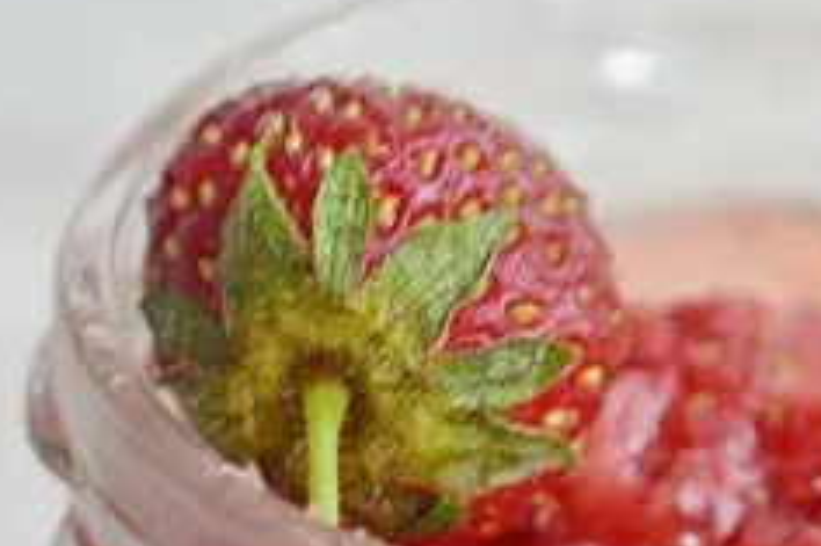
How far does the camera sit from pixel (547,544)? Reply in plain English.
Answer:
Estimated at 10.9 inches.
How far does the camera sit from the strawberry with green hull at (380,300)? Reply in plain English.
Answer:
Estimated at 10.6 inches.
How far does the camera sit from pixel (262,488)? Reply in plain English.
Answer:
Estimated at 10.7 inches.
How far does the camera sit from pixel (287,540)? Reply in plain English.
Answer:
Estimated at 10.6 inches.
